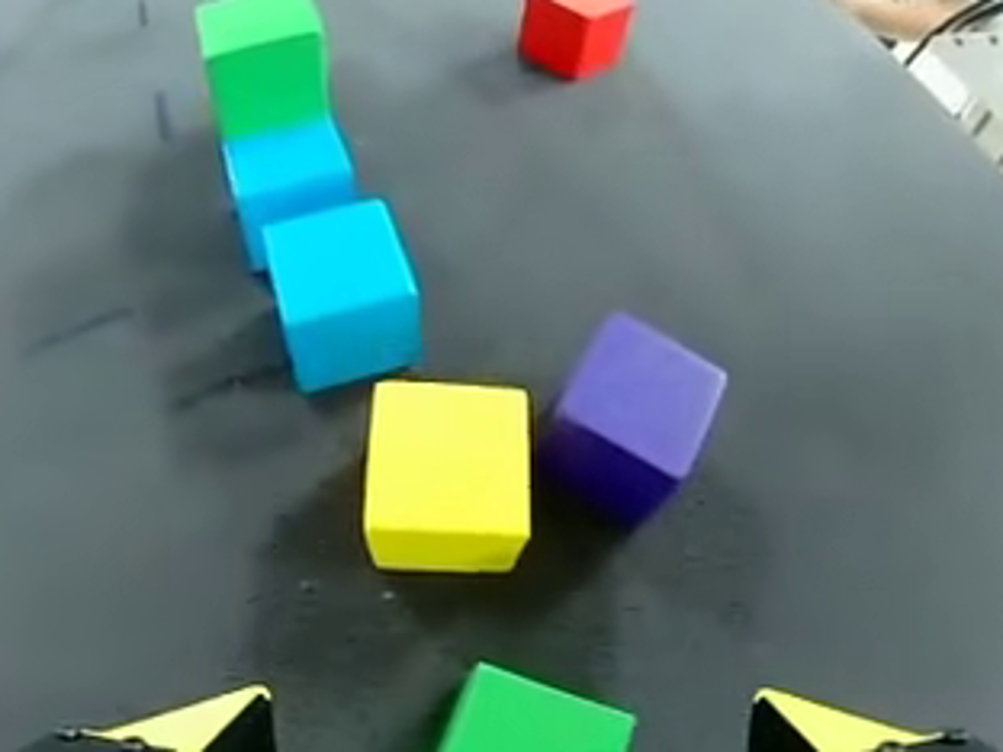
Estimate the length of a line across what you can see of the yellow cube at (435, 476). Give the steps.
Actual size ≈ 3.1 cm
Edges: (363, 473), (527, 482)
Apparent size = √((527 - 363)² + (482 - 473)²) = 164 px
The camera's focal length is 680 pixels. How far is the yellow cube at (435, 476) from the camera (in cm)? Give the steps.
Depth = focal length · actual size / apparent size = 680 · 3.1 / 164 = 12.9 cm
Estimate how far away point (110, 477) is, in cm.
14.5
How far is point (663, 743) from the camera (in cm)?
13.8
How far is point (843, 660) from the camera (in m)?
0.151
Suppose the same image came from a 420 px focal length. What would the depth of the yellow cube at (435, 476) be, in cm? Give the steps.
Depth = focal length · actual size / apparent size = 420 · 3.1 / 164 = 7.9 cm
